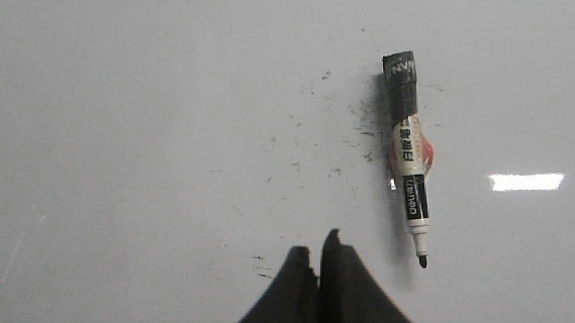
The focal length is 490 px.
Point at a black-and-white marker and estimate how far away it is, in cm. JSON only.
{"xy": [409, 167], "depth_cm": 31.4}
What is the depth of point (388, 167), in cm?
34.1
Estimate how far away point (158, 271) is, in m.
0.35
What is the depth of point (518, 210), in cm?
33.4
